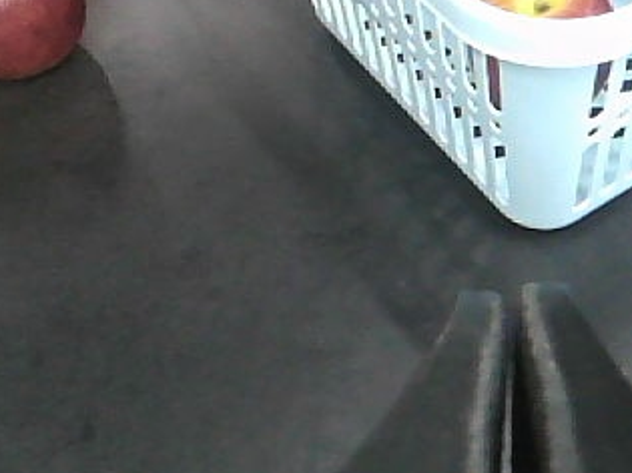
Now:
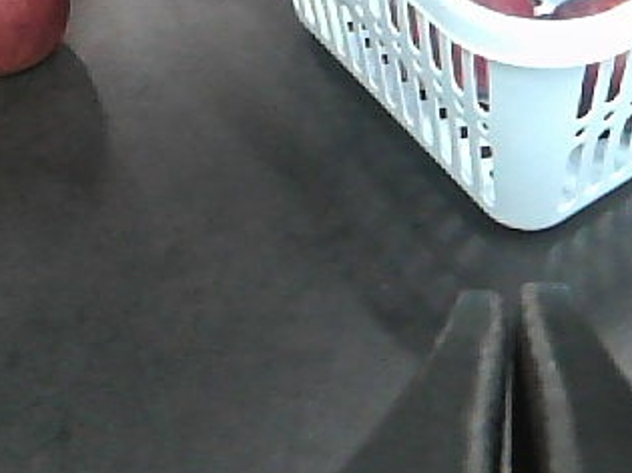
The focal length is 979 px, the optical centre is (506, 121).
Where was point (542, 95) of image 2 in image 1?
[554, 94]
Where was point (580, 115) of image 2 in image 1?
[593, 114]
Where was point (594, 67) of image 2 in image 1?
[607, 66]
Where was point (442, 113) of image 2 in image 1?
[456, 112]
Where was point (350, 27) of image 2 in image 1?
[366, 25]
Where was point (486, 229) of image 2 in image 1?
[502, 228]
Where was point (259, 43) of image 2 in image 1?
[275, 42]
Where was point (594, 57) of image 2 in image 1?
[607, 55]
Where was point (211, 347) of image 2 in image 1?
[231, 346]
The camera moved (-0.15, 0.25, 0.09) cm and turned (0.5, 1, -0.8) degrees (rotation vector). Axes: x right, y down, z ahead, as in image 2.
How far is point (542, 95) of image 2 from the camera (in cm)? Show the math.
Same point in image 1: (554, 94)
Lens distortion: small
Corrected for the turn = (554, 94) rotated by (-0.5, -1, 0.8) degrees = (537, 103)
Disparity in y = 103 - 95 = 8 px, too small to triangulate
Estimated depth: about 39.2 cm
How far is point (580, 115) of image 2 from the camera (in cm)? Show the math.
Same point in image 1: (593, 114)
Lens distortion: small
Corrected for the turn = (593, 114) rotated by (-0.5, -1, 0.8) degrees = (576, 124)
Disparity in y = 124 - 115 = 9 px, too small to triangulate
Estimated depth: about 44.1 cm
